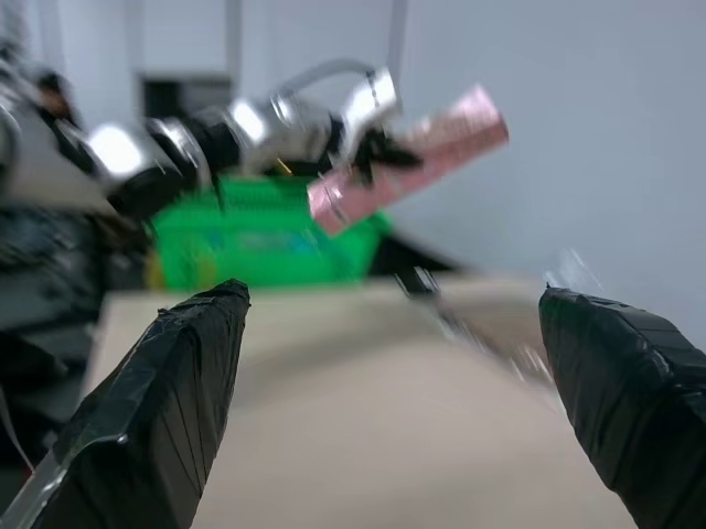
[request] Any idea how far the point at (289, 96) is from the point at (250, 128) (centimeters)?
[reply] 5.8
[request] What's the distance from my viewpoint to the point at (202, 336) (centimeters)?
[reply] 7.3
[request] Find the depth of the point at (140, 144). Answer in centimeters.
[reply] 35.5
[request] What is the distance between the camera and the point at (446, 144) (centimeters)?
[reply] 49.4
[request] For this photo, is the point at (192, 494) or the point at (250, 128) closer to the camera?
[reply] point at (192, 494)
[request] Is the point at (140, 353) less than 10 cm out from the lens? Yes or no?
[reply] Yes.
